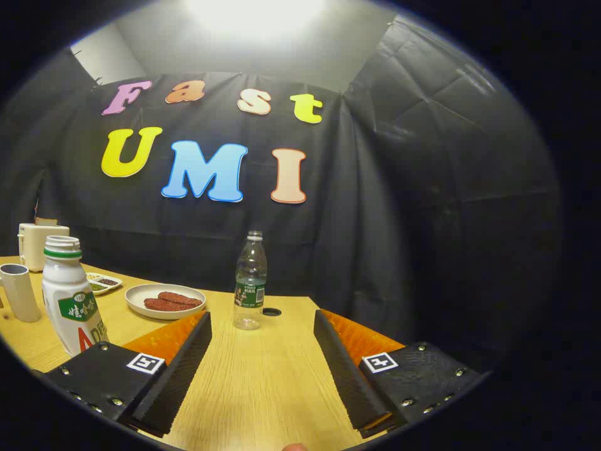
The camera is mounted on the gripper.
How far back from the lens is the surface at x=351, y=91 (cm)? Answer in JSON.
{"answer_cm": 99.6}
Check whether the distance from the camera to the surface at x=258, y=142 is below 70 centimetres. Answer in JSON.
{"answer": false}
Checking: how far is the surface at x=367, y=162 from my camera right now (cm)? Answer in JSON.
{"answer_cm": 93.4}
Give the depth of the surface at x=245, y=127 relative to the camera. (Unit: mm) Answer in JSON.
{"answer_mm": 847}
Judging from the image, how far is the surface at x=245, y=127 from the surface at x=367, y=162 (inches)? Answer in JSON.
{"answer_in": 24.2}
